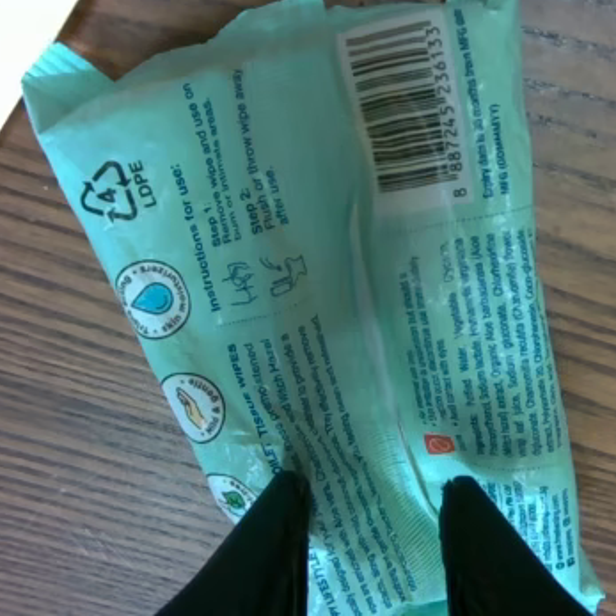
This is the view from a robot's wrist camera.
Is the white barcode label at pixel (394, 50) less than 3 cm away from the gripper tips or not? no
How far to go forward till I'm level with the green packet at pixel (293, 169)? 1.2 cm
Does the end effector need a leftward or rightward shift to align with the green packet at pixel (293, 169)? left
